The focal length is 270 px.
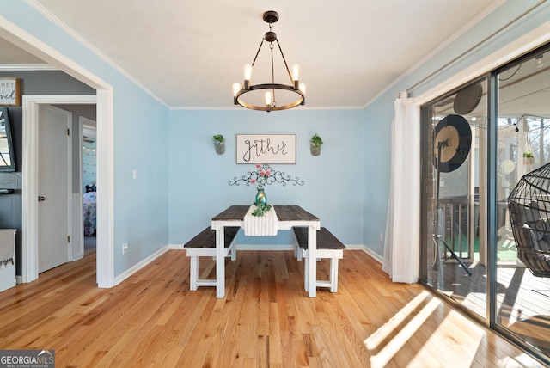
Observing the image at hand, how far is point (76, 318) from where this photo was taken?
2.15m

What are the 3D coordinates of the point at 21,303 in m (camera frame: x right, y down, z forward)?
(-2.23, 1.06, 2.40)

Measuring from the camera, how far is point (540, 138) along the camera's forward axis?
5.39 feet

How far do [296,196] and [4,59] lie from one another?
3846 mm

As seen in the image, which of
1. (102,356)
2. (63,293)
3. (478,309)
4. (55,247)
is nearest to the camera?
(102,356)

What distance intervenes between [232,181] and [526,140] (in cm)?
351

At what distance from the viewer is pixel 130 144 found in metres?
3.19

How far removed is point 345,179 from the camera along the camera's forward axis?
440 centimetres

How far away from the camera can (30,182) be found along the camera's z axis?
2943 millimetres

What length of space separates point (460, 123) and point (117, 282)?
12.1 feet

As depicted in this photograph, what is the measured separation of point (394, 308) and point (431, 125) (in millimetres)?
1815

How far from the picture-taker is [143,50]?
8.32 feet

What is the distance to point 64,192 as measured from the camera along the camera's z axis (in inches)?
143

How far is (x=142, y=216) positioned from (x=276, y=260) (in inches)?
73.8

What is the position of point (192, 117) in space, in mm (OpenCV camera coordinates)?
(-1342, -1078, 4406)

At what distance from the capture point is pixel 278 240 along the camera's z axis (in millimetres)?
4430

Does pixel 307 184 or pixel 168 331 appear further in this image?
pixel 307 184

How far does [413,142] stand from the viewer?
286 centimetres

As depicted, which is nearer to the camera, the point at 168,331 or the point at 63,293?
the point at 168,331

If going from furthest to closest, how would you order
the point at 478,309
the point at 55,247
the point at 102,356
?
the point at 55,247 > the point at 478,309 > the point at 102,356

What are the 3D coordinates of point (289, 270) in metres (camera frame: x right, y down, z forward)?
(0.18, 1.08, 3.39)

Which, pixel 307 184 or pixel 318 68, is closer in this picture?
pixel 318 68

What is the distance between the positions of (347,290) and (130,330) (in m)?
1.96
